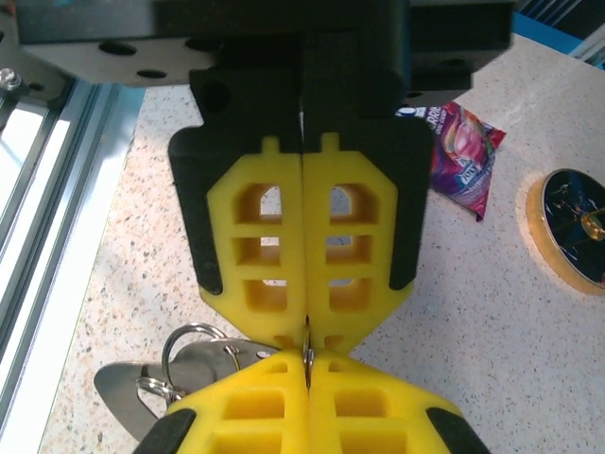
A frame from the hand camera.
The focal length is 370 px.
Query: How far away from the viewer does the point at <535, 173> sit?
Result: 46.5 cm
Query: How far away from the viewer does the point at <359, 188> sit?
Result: 7.9 cm
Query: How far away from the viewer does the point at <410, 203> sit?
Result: 7.8 cm
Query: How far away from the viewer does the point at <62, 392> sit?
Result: 22.7 cm
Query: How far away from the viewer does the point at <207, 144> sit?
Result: 7.5 cm
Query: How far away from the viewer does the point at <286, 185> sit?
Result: 7.7 cm
